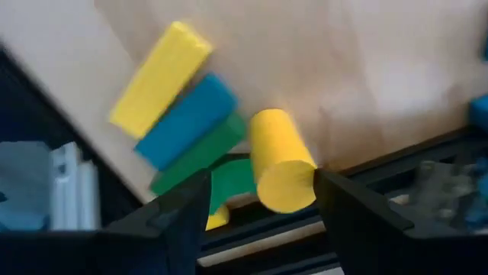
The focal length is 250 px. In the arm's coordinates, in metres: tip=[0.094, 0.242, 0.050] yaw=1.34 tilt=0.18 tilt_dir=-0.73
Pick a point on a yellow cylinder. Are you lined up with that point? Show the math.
Yellow cylinder: at (282, 161)
Going straight down, the gripper lands at: (267, 178)
Error right in the picture ≈ 0.005 m
Error up in the picture ≈ 0.014 m
Picture right, in the arm's axes = (cos(yaw), sin(yaw)) = (cos(1.34), sin(1.34)) = (0.229, 0.973)
Picture up, in the arm's axes = (-sin(yaw), cos(yaw)) = (-0.973, 0.229)
Move = error right × picture right + error up × picture up = 0.005 × (0.229, 0.973) + 0.014 × (-0.973, 0.229) = (-0.012, 0.008) m
Goal = tip + move = (0.094, 0.242) + (-0.012, 0.008) = (0.082, 0.250) m
Distance to move = √((-0.012)² + 0.008²) = 0.014 m
Lined up (within 0.02 m)? 0.014 < 0.02, so yes
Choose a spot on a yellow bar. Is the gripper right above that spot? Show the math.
Yellow bar: at (161, 79)
Going straight down, the gripper lands at: (267, 178)
Error right in the picture ≈ -0.056 m
Error up in the picture ≈ 0.033 m
Picture right, in the arm's axes = (cos(yaw), sin(yaw)) = (cos(1.34), sin(1.34)) = (0.229, 0.973)
Picture up, in the arm's axes = (-sin(yaw), cos(yaw)) = (-0.973, 0.229)
Move = error right × picture right + error up × picture up = -0.056 × (0.229, 0.973) + 0.033 × (-0.973, 0.229) = (-0.045, -0.047) m
Goal = tip + move = (0.094, 0.242) + (-0.045, -0.047) = (0.049, 0.195) m
Distance to move = √((-0.045)² + (-0.047)²) = 0.065 m
Lined up (within 0.02 m)? 0.065 ≥ 0.02, so no
